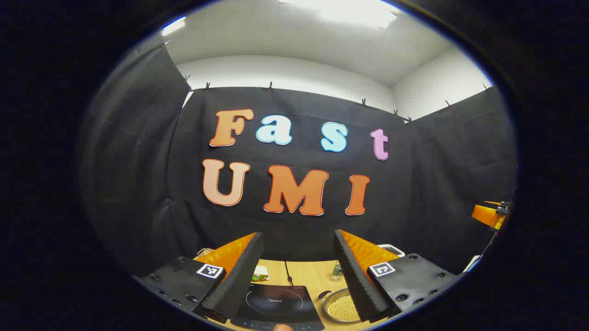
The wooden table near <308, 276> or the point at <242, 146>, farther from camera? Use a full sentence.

Between the wooden table near <308, 276> and the point at <242, 146>, the one lying at greater depth is the point at <242, 146>.

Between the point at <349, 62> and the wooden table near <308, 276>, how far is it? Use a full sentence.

The actual distance between the wooden table near <308, 276> and the point at <349, 62> is close to 3.042 m.

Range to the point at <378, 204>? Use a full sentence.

The camera depth at the point at <378, 204> is 0.870 m.

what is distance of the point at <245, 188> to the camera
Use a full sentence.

Measured from the camera, the point at <245, 188> is 0.807 m away.

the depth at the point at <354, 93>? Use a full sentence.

The camera sees the point at <354, 93> at a depth of 1.842 m.

